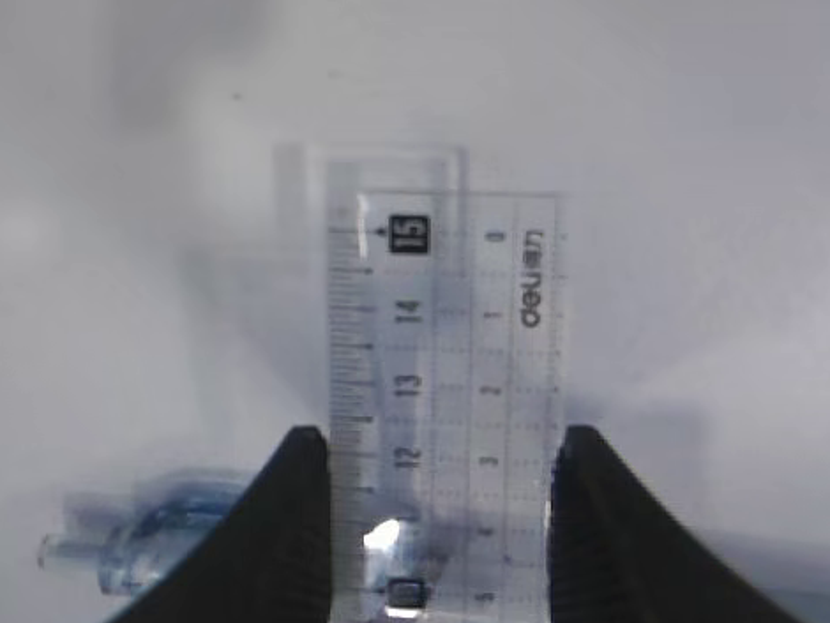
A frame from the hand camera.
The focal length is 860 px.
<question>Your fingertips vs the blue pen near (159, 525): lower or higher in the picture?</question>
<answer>Higher.</answer>
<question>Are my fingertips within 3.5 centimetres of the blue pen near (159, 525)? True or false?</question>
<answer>False.</answer>
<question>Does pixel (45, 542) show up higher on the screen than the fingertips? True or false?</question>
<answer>False.</answer>
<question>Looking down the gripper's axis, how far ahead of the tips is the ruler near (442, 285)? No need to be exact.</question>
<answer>2 centimetres.</answer>
